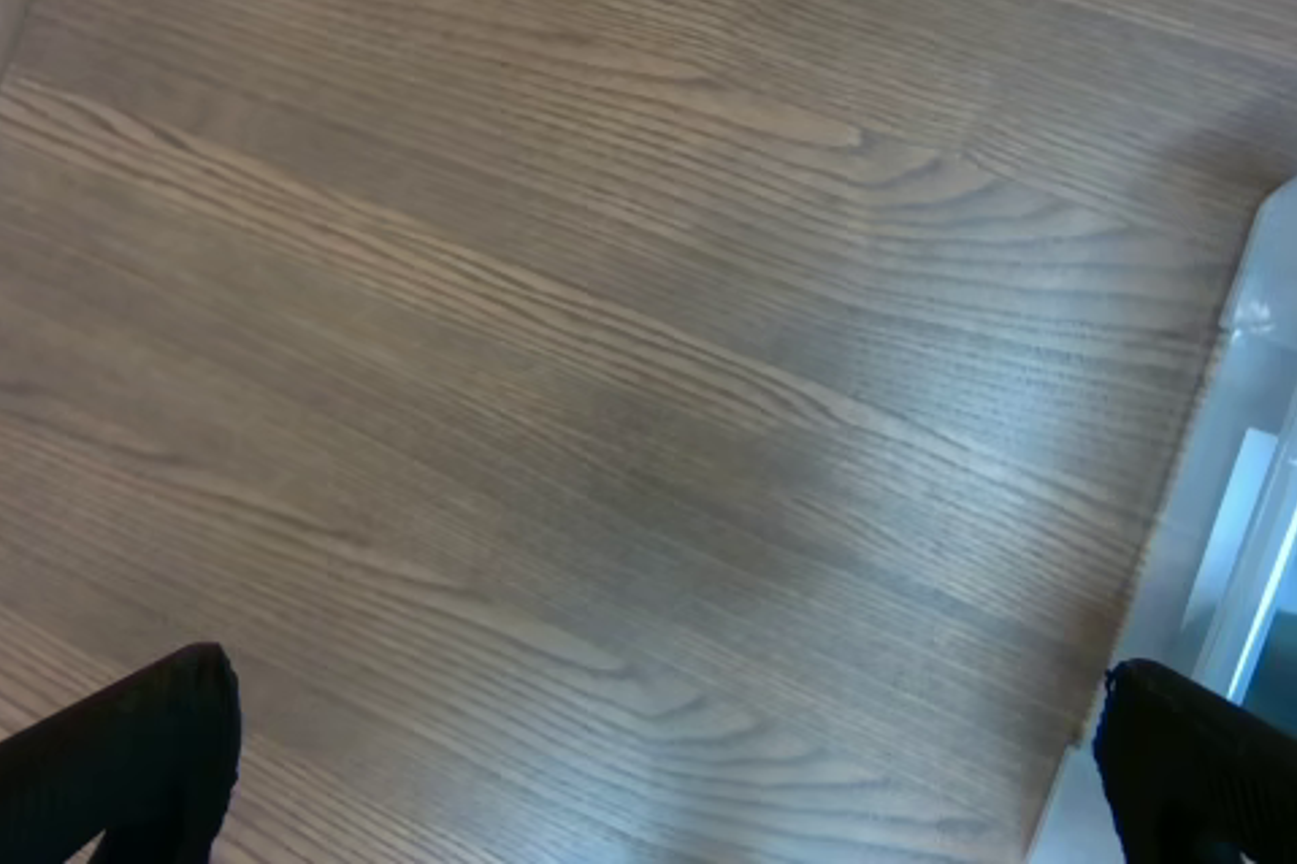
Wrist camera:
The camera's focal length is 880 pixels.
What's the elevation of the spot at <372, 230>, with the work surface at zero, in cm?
about 0.0cm
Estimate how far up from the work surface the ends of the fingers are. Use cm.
about 33.7cm
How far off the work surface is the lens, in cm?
about 43.2cm
